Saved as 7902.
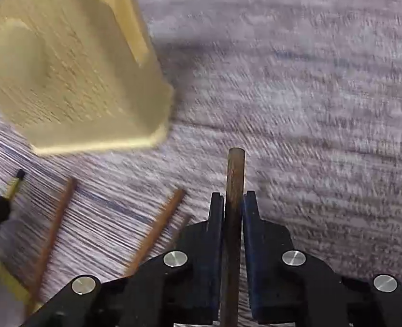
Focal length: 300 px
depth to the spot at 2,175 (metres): 0.24
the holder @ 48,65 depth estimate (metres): 0.15
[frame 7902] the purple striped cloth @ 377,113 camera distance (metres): 0.17
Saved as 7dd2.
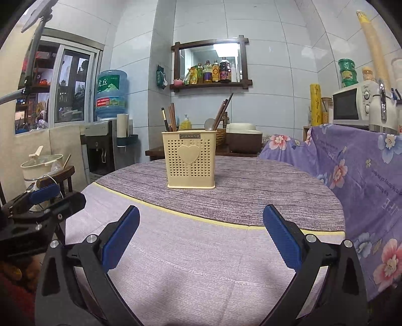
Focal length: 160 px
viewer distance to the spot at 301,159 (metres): 0.80
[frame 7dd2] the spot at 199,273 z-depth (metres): 0.15
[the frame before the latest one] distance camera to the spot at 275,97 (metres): 0.20
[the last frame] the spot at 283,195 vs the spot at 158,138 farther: spot at 158,138
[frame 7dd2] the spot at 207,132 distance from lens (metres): 0.37
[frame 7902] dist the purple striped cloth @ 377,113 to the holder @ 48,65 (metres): 0.21
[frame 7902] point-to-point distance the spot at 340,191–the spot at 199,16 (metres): 0.24
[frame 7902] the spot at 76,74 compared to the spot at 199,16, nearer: spot at 76,74
